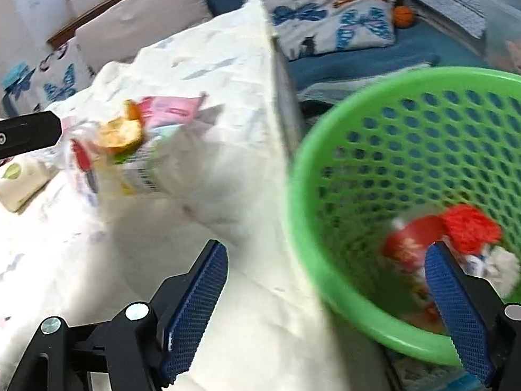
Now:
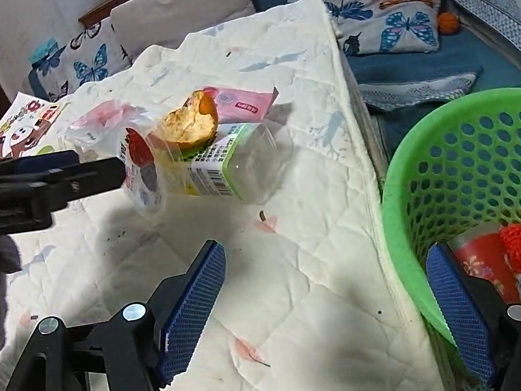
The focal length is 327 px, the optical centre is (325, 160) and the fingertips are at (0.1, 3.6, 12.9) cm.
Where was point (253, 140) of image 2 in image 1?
[176, 140]
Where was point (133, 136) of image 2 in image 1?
[76, 145]
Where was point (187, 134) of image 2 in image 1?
[120, 140]
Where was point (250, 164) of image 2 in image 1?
[174, 162]
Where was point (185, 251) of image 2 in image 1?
[125, 245]
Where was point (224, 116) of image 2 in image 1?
[157, 121]
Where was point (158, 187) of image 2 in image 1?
[99, 189]
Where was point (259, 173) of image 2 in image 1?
[183, 170]
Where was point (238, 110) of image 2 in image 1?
[170, 115]
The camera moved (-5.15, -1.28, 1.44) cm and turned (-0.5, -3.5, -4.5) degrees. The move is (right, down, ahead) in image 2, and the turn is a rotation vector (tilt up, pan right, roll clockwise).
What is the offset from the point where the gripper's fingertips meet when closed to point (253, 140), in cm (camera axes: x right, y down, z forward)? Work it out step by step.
Match in image 1: (176, 140)
Lens distortion: too large to triangulate
Depth by eye ≈ 23.9 cm
Right of the camera = (x − centre x) × depth ÷ focal length = (253 − 325) × 23.9 ÷ 327 = -5.3 cm
Down from the camera = (y − centre y) × depth ÷ focal length = (140 − 160) × 23.9 ÷ 327 = -1.5 cm
From the fingertips = (right, down, depth) − fingertips = (-5.3, -1.5, 23.9) − (0.1, 3.6, 12.9) = (-5.4, -5.1, 11.0) cm
Would closing now pinch that exact spot? no
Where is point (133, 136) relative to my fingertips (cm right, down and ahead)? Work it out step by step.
Match in image 1: (76, 145)
Lens distortion: too large to triangulate
Depth by eye ≈ 22.1 cm
Right of the camera ≈ -14.9 cm
Down from the camera ≈ -1.9 cm
From the fingertips = (right, down, depth) − fingertips = (-14.9, -1.9, 22.1) − (0.1, 3.6, 12.9) = (-15.0, -5.5, 9.2) cm
Would closing now pinch that exact spot? no
